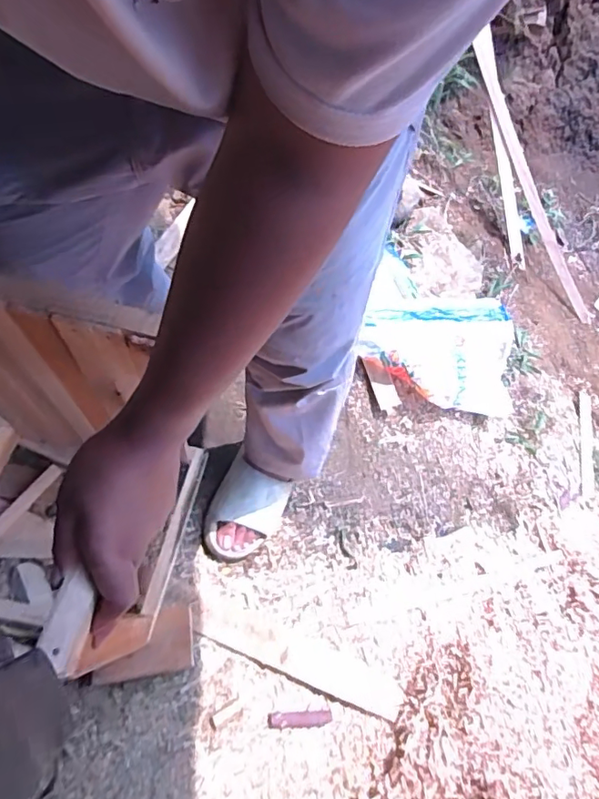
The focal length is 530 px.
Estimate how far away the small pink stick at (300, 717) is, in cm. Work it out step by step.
Edge pixels: (267, 721), (332, 717)
True size ≈ 10.3 cm
Apparent size = √((332 - 267)² + (721 - 717)²) = 65 px
Distance from the camera = focal length × true size / apparent size = 530 × 10.3 / 65 = 84.0 cm
